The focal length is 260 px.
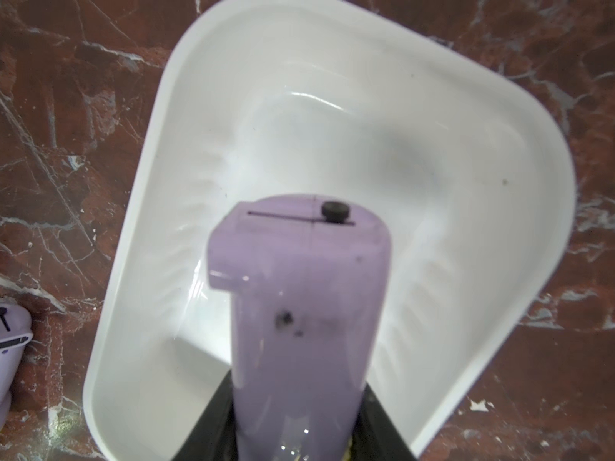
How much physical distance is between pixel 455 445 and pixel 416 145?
20.6cm

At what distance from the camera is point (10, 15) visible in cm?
15.8

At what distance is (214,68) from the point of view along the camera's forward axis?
114mm

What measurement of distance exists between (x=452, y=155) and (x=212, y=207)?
14.7 cm

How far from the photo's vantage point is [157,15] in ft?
0.502

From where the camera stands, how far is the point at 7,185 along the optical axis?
0.182 m

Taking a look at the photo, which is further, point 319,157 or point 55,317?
point 55,317

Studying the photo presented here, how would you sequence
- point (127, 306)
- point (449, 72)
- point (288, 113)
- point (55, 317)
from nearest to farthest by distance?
point (449, 72) < point (127, 306) < point (288, 113) < point (55, 317)

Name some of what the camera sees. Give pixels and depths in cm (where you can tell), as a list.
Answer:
- box floor (329, 119): 15.6 cm
- lavender flashlight (298, 311)

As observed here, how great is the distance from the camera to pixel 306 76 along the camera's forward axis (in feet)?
0.471

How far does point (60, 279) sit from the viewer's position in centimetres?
19.6

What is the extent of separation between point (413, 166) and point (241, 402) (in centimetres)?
14.3

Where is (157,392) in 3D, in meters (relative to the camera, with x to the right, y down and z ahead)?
(-0.099, 0.098, 0.163)

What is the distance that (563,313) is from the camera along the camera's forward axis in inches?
6.87

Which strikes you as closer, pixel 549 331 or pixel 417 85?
pixel 417 85

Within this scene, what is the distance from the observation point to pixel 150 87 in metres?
0.162

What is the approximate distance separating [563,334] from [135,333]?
26.6 cm

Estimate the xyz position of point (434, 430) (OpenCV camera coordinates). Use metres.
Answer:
(0.063, 0.093, 0.133)
